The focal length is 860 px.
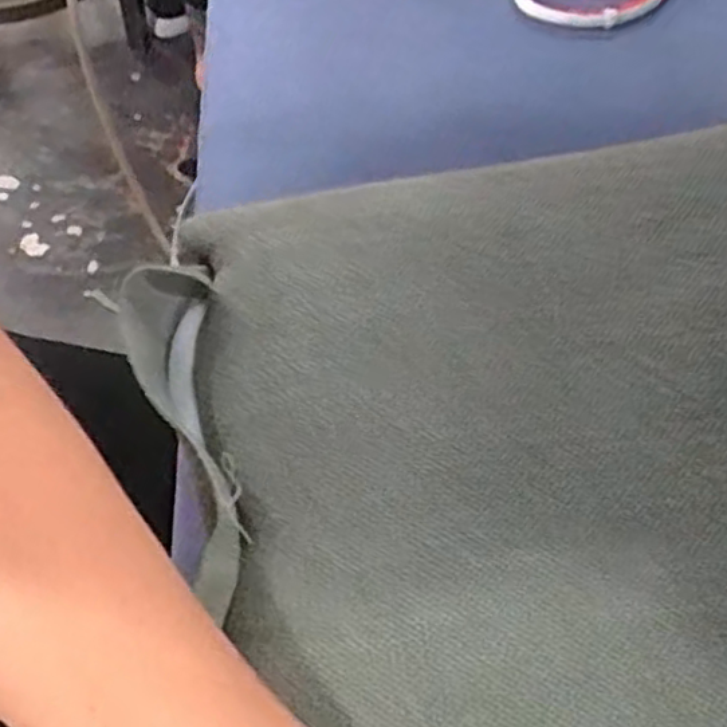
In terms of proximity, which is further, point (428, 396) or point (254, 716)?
point (428, 396)

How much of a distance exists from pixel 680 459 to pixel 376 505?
0.12 meters

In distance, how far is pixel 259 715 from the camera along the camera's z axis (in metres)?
0.27

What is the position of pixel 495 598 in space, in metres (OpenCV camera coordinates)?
(0.047, 0.084, 0.314)

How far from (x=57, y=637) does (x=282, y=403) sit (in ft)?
0.43

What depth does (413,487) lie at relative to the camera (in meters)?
0.33

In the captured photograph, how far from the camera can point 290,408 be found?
336 mm

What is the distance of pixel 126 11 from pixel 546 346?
1.46 m

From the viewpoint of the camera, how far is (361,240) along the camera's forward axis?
367 mm

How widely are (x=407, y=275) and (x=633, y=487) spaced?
0.12 metres

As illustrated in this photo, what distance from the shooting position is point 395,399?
0.34 m

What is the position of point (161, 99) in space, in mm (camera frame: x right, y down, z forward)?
(-376, -492, 1566)

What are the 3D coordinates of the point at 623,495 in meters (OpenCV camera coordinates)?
(0.095, 0.048, 0.327)

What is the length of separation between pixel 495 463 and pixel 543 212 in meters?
0.11

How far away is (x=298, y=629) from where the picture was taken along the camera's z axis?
31.3 cm

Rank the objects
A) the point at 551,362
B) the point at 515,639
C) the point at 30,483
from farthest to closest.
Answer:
1. the point at 551,362
2. the point at 515,639
3. the point at 30,483

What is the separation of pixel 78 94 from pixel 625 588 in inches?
54.43

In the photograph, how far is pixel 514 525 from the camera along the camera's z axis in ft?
1.06

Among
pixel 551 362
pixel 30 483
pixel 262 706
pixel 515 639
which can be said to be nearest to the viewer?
pixel 30 483

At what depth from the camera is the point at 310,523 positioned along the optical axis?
0.32 metres

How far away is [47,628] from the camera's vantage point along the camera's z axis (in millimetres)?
233

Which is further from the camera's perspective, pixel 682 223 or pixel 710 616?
pixel 682 223
